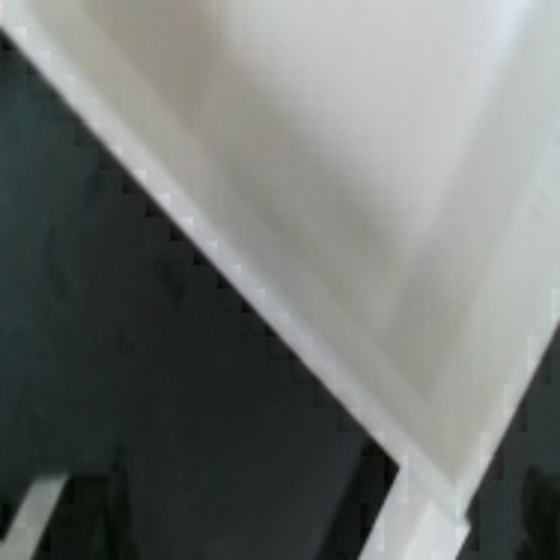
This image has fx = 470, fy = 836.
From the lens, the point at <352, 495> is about 24.5 cm away.
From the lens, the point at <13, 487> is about 24.8 cm away.
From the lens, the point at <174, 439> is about 24.2 cm away.
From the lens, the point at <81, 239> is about 22.4 cm away.
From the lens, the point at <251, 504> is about 24.7 cm away.
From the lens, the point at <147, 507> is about 24.9 cm away.
